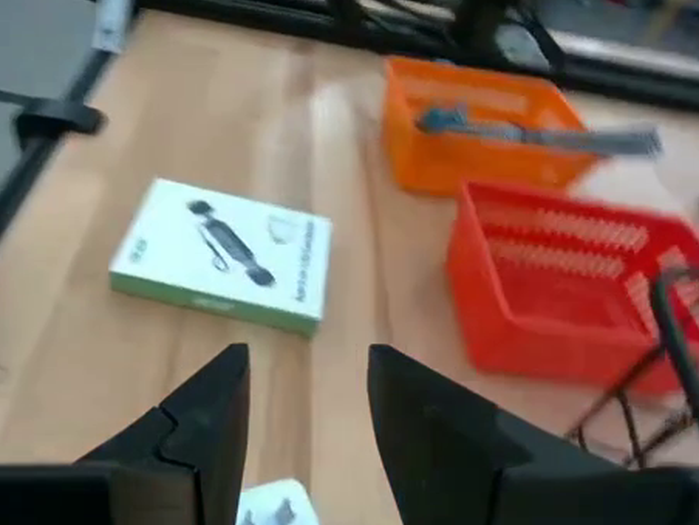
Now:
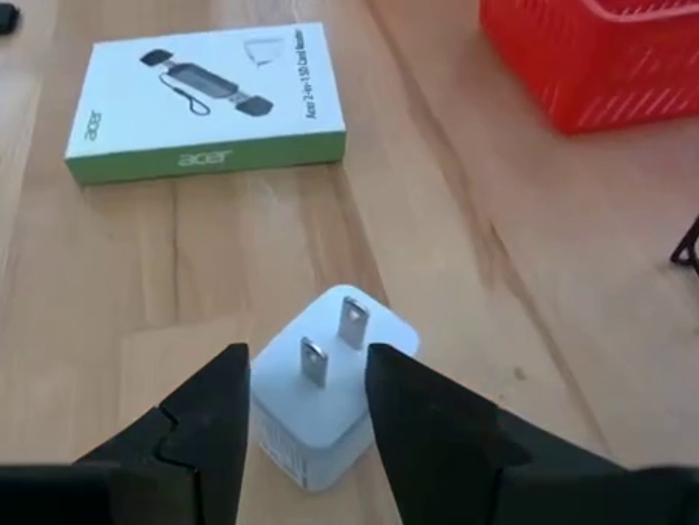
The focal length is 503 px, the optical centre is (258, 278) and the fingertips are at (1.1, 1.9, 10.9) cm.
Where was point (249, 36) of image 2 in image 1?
[273, 213]
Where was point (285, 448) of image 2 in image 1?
out of view
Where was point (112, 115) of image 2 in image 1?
[155, 247]
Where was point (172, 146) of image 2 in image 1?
[192, 289]
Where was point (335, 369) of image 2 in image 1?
out of view
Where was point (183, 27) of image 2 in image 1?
[225, 187]
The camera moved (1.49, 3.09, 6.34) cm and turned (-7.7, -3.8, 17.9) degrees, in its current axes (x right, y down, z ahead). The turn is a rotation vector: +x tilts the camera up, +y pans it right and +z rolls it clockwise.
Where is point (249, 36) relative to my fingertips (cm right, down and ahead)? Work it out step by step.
In image 1: (273, 213)
Lens distortion: small
Corrected for the turn = (273, 213) rotated by (7.7, 3.8, -17.9) degrees = (275, 137)
Disparity in y = 137 - 36 = 101 px
Pixels from centre = 137 - 278 = -141 px
Depth = (focal length * move down - pixels from centre * move ahead) / disparity = (503 * 3.09 - (-141) * 6.34) / 101 = (1554.27 - (-893.94)) / 101 = 2448.21 / 101 = 24.2 cm
Right of the camera = (x - centre x) * depth / focal length = (249 - 258) * 24.2 / 503 = -0.4 cm
Down from the camera = (y - centre y) * depth / focal length = (36 - 278) * 24.2 / 503 = -11.6 cm
From the fingertips = (right, down, depth) - fingertips = (-0.4, -11.6, 24.2) - (1.1, 1.9, 10.9) = (-1.5, -13.5, 13.3) cm
Would the fingertips close on that exact spot? no
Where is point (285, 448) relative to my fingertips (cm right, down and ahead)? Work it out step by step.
In image 1: out of view, so can't triangulate
Estimated depth ~ 12.2 cm
Right of the camera = (x - centre x) * depth / focal length = (285 - 258) * 12.2 / 503 = 0.7 cm
Down from the camera = (y - centre y) * depth / focal length = (448 - 278) * 12.2 / 503 = 4.1 cm
From the fingertips = (right, down, depth) - fingertips = (0.7, 4.1, 12.2) - (1.1, 1.9, 10.9) = (-0.4, 2.2, 1.3) cm
Would the fingertips close on that exact spot? no
